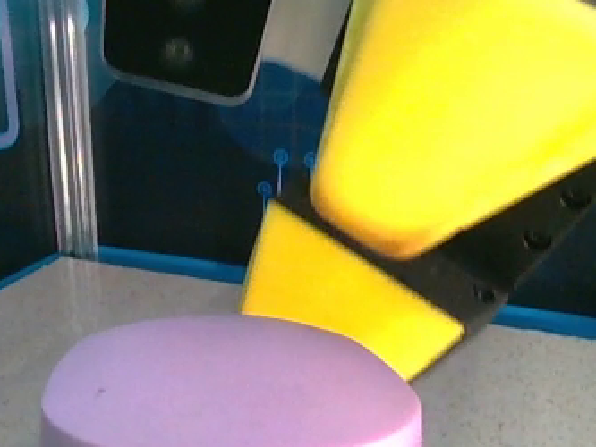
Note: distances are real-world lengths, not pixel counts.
Operator: Straight-line distance, the spot at pixel (233, 415) to the spot at pixel (115, 97)? Round it.
Robot: Roughly 0.82 m.
Operator: From this vantage point, how far off is the spot at pixel (115, 97)? Round it.
Robot: Roughly 0.83 m.
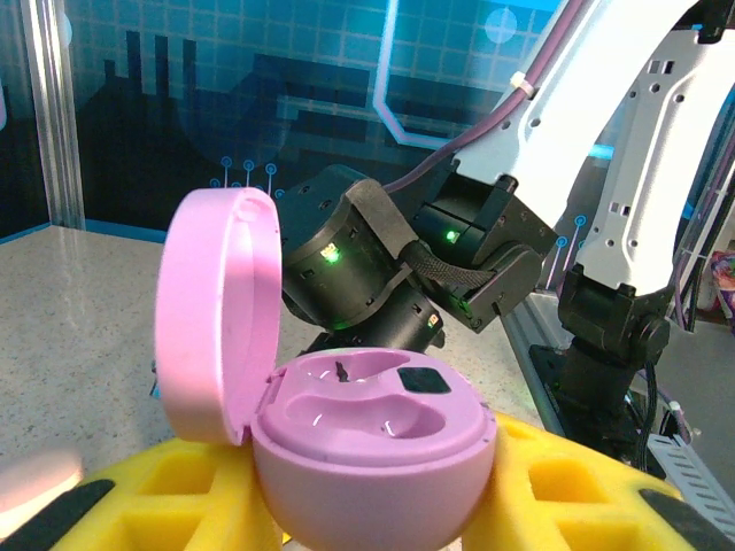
Operator: Straight-line distance, the spot at pixel (156, 165) to the spot at pixel (153, 235)? Round it.
Robot: Roughly 0.12 m.
Operator: From this vantage point, how far off is the spot at pixel (327, 86)? Round it.
Robot: Roughly 0.67 m.
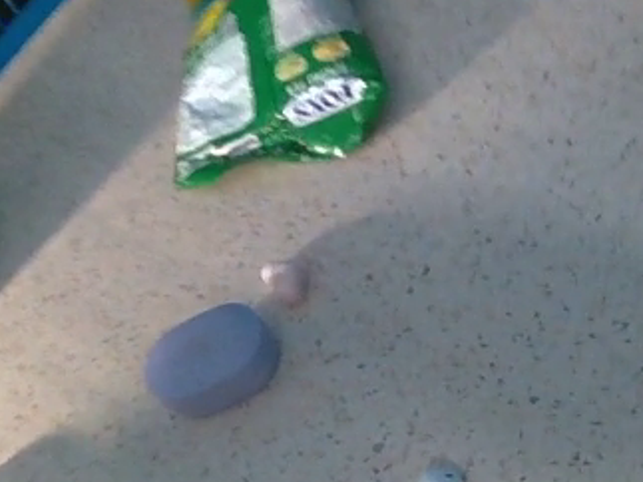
Operator: Straight-line distance, the spot at pixel (58, 42) to the spot at pixel (434, 142)? Round it.
Robot: Roughly 0.36 m.
Operator: From this vantage point, how far off is the spot at pixel (341, 28)? Round it.
Robot: Roughly 0.42 m.
